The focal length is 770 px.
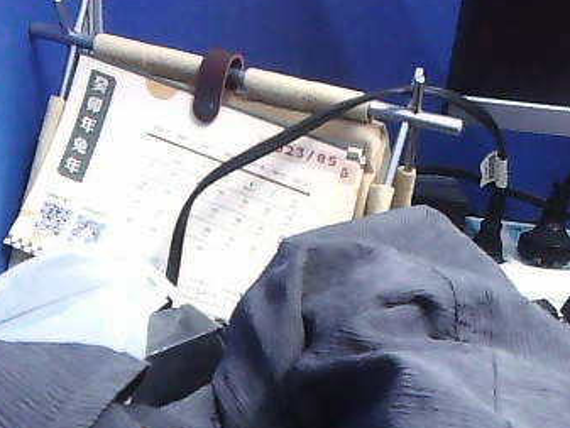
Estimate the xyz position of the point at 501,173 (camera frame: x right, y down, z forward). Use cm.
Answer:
(13.2, -2.5, 46.6)

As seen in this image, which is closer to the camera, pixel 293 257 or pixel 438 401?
pixel 438 401

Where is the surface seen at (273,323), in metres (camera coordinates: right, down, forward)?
(-0.004, 0.035, 0.241)

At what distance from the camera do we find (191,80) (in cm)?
42.8

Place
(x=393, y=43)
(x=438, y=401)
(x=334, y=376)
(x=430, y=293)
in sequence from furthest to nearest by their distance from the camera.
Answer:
(x=393, y=43), (x=430, y=293), (x=334, y=376), (x=438, y=401)

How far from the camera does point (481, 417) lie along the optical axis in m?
0.165

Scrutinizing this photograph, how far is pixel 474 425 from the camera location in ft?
0.533

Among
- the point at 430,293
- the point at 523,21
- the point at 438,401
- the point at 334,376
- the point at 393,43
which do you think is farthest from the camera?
the point at 393,43

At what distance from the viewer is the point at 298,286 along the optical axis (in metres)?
0.247

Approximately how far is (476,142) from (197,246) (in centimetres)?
23.0

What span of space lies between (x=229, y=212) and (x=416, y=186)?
146 millimetres

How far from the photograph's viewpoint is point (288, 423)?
0.710 feet

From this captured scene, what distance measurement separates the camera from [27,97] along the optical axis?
1.499ft

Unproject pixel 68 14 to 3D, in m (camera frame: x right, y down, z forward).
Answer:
(-0.135, -0.124, 0.515)

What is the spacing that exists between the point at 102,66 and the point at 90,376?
29.0 cm

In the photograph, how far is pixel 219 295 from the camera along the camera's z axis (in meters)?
0.399

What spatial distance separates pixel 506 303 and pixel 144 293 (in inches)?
7.67

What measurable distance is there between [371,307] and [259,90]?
0.215 m

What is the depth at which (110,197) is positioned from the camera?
0.431 metres

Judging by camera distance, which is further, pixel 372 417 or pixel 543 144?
pixel 543 144

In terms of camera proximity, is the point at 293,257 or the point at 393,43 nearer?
the point at 293,257

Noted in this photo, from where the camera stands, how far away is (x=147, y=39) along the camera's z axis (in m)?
0.563

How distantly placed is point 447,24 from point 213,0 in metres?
0.161
